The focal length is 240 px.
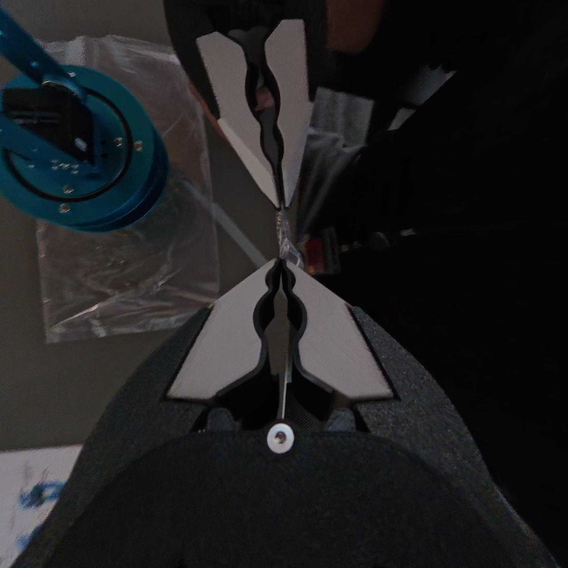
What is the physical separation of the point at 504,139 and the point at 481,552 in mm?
249

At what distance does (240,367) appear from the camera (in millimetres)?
71

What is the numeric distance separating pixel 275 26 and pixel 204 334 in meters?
0.176

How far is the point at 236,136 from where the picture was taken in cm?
14.7

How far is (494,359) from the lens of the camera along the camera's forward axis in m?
0.179

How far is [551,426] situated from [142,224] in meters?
0.367

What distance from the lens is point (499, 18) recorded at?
0.668 feet

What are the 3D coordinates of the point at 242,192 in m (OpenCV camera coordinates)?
(-0.046, -0.101, 0.261)

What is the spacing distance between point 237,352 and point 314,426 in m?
0.242

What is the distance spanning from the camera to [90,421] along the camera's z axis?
0.239m

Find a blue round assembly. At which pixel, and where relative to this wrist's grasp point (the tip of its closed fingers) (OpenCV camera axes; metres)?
(77, 147), offset (-0.136, -0.075, 0.004)

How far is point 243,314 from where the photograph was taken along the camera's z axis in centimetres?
9.2

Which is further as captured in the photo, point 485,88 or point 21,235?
point 21,235

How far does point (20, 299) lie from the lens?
238 mm

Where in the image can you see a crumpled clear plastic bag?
(123, 245)

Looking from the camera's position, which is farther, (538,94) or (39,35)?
(39,35)

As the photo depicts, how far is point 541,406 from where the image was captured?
6.11 inches

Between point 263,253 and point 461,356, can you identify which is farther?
point 263,253

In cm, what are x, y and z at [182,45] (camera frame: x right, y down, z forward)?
(-5.7, -13.4, 13.4)
